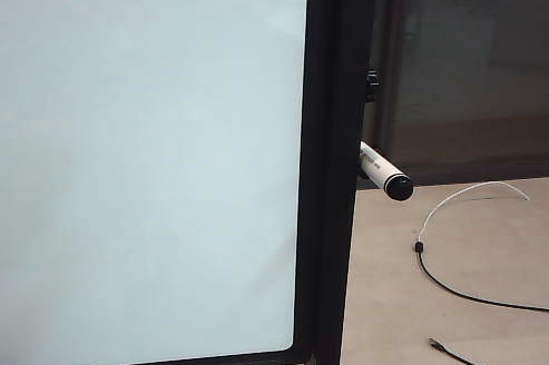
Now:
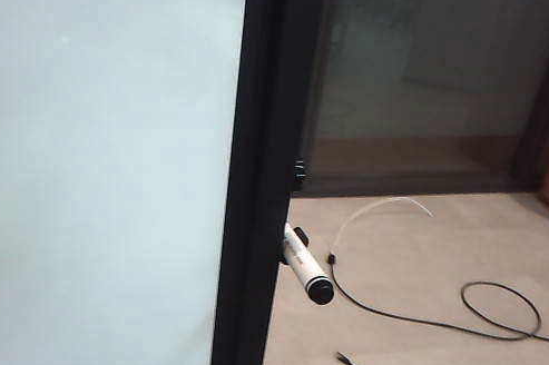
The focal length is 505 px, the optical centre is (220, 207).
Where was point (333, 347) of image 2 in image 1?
[426, 334]
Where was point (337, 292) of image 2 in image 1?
[427, 279]
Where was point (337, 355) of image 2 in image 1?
[431, 342]
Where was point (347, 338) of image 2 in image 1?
[441, 326]
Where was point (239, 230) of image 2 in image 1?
[316, 145]
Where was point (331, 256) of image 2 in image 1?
[418, 244]
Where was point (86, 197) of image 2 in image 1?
[174, 117]
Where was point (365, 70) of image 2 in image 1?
[445, 51]
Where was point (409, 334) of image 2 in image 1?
[509, 320]
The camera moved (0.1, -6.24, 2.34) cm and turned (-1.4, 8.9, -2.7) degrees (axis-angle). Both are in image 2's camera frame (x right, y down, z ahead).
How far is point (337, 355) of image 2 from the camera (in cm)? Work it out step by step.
In image 1: (431, 342)
Lens distortion: small
Corrected for the turn = (431, 342) rotated by (1.4, -8.9, 2.7) degrees = (337, 330)
Disparity in y = 330 - 355 = -25 px
Pixels from centre = 330 - 207 = 123 px
Depth = (focal length * move down - pixels from centre * move ahead) / disparity = (505 * (-6.24) - 123 * 2.34) / (-25) = (-3151.2 - 287.82) / (-25) = -3439.02 / (-25) = 137.6 cm
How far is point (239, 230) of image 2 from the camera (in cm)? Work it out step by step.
In image 1: (316, 145)
Lens distortion: small
Corrected for the turn = (316, 145) rotated by (1.4, -8.9, 2.7) degrees = (240, 136)
Disparity in y = 136 - 230 = -94 px
Pixels from centre = 136 - 207 = -71 px
Depth = (focal length * move down - pixels from centre * move ahead) / disparity = (505 * (-6.24) - (-71) * 2.34) / (-94) = (-3151.2 - (-166.14)) / (-94) = -2985.06 / (-94) = 31.8 cm
